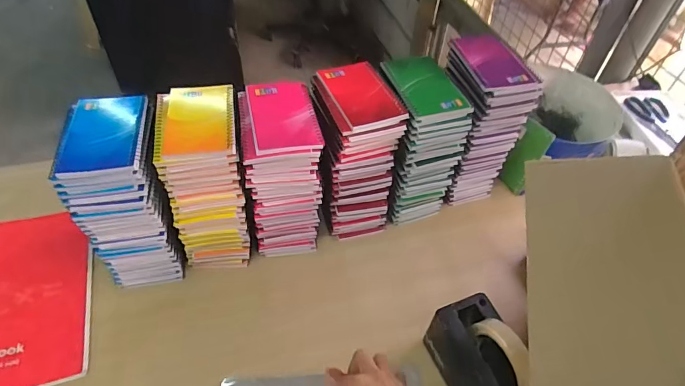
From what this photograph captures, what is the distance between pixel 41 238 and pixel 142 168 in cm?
32.8

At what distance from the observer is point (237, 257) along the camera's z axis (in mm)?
664

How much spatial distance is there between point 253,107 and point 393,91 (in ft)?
0.641

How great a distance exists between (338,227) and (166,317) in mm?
288

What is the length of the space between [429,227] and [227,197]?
0.367m

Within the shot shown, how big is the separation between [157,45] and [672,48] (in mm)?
1991

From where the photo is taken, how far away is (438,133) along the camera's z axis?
1.938 ft

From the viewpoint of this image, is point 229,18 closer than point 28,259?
No

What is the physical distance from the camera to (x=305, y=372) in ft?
1.836

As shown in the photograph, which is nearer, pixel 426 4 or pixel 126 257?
pixel 126 257

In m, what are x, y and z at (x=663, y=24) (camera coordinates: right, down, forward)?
(0.796, -0.417, 1.045)

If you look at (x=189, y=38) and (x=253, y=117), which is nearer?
(x=253, y=117)

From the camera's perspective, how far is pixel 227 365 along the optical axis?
562 mm

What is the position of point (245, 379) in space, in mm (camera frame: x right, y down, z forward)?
(-128, 244, 553)

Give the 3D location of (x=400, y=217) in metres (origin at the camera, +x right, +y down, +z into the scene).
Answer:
(0.101, 0.044, 0.740)

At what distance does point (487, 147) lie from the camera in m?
0.685

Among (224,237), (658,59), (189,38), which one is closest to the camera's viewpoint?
(224,237)

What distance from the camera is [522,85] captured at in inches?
23.95

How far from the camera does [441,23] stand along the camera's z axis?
2.112 m

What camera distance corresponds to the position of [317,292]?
631mm

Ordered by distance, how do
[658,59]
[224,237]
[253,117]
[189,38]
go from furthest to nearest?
[189,38] → [658,59] → [224,237] → [253,117]

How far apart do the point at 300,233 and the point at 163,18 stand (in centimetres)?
176.7

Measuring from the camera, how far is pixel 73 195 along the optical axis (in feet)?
1.583
